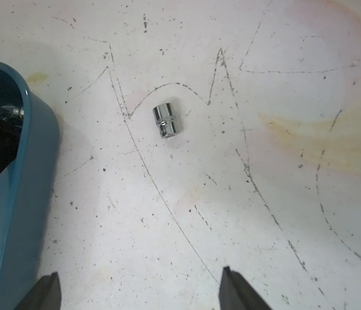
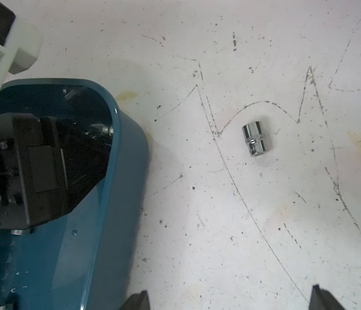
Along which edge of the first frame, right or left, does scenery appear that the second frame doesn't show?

Right.

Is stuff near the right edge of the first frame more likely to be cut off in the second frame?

Yes.

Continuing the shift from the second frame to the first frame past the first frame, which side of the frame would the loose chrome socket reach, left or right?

Left.

